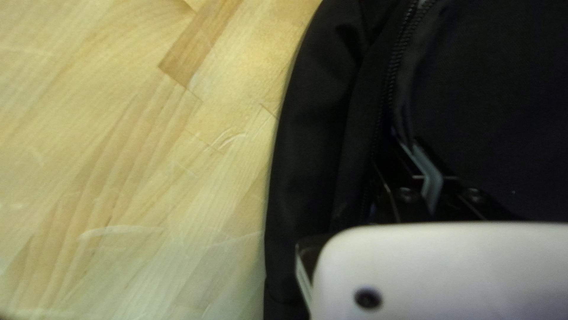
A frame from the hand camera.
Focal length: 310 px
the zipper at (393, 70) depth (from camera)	16.0 cm.
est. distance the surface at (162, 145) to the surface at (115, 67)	4.2 cm.
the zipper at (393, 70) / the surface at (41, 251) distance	18.9 cm.
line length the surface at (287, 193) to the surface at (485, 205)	10.7 cm.
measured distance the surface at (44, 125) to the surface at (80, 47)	3.6 cm.
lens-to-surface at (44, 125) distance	12.9 cm.
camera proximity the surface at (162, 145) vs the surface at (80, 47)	The surface at (80, 47).
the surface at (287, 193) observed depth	19.5 cm.
